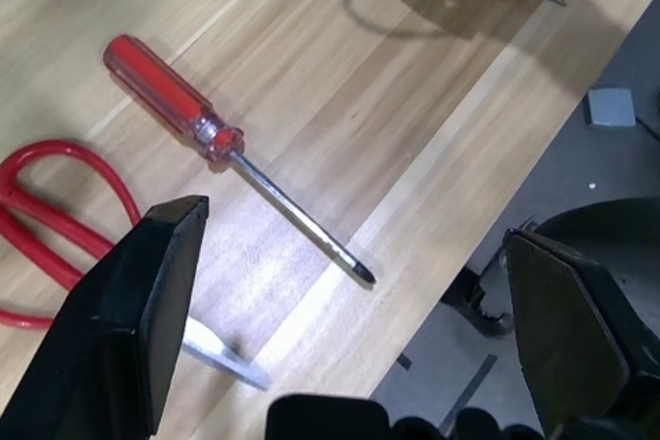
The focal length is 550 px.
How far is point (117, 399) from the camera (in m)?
0.084
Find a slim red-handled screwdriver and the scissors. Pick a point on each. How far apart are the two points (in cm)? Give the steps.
Slim red-handled screwdriver: at (128, 58), depth ~ 27.7 cm
Scissors: at (201, 343), depth ~ 25.3 cm
Offset in the image plane ~ 14.5 cm
Depth offset = 27.7 - 25.3 = 2.4 cm
Distance = sqrt(offset in the image plane**2 + depth offset**2) = sqrt(14.5**2 + 2.4**2) = 14.7 cm
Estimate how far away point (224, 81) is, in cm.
29.3
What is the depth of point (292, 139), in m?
0.283
